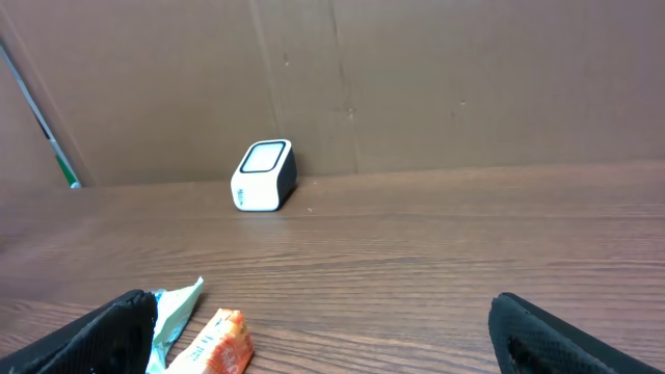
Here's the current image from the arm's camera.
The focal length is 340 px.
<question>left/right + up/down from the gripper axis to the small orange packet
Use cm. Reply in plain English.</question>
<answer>Roughly 9 centimetres left and 16 centimetres down.</answer>
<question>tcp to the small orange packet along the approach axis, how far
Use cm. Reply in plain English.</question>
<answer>11 centimetres or so.</answer>
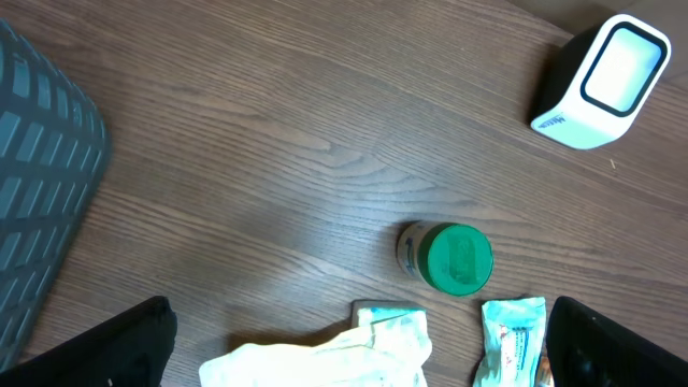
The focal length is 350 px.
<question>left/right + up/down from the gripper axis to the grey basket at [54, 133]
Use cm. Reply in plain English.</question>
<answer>Roughly 19 centimetres left and 1 centimetre up.</answer>
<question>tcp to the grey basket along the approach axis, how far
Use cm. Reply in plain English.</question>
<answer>15 centimetres or so.</answer>
